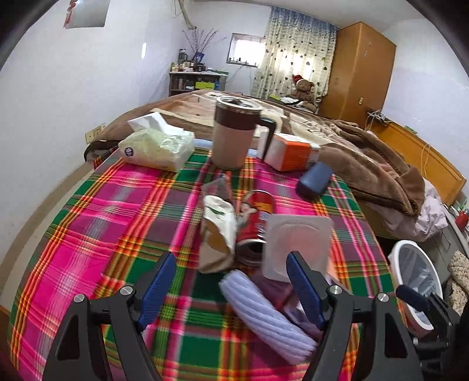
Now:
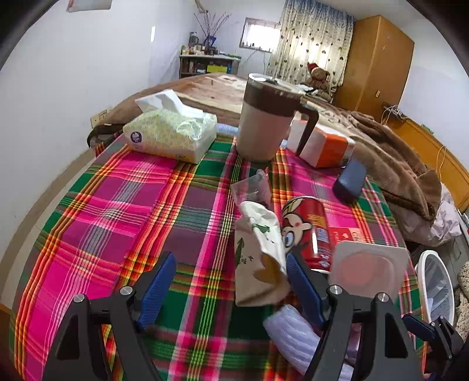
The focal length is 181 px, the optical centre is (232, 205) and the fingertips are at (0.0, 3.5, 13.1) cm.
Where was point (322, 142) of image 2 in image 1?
[284, 149]
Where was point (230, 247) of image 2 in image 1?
[198, 232]
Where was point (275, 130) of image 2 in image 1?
[239, 142]
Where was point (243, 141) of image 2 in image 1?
[214, 153]
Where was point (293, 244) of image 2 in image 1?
[241, 224]
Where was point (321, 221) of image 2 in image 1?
[266, 207]
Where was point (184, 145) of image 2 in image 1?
[166, 157]
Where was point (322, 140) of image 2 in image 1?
[284, 147]
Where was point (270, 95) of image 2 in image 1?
[233, 114]
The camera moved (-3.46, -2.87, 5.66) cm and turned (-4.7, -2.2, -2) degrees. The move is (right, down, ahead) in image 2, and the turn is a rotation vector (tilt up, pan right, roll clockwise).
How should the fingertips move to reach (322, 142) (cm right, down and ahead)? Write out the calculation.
Match in image 1: (284, 149)
Lens distortion: too large to triangulate
Depth ≈ 27.0 cm
Right of the camera ≈ 15.5 cm
Down from the camera ≈ -10.8 cm
From the fingertips = (right, down, depth) − fingertips = (15.5, -10.8, 27.0) − (0.0, 3.5, 13.1) = (15.5, -14.3, 13.9) cm
Between the fingers? no
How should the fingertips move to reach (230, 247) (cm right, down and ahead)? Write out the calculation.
Match in image 1: (198, 232)
Lens distortion: small
With the camera's turn undone = (198, 232) rotated by (4.7, 2.2, 2) degrees = (205, 216)
Parallax in y = 216 − 247 = -31 px
Pixels from centre = 216 − 205 = 11 px
Depth = (focal length × move down − pixels from centre × move ahead) / parallax = (181 × (-2.87) − 11 × 5.66) / (-31) = (-519.47 − 62.26) / (-31) = -581.73 / (-31) = 18.8 cm
Right of the camera = (x − centre x) × depth / focal length = (230 − 232) × 18.8 / 181 = -0.2 cm
Down from the camera = (y − centre y) × depth / focal length = (247 − 205) × 18.8 / 181 = 4.4 cm
From the fingertips = (right, down, depth) − fingertips = (-0.2, 4.4, 18.8) − (0.0, 3.5, 13.1) = (-0.2, 0.9, 5.7) cm
Between the fingers? no
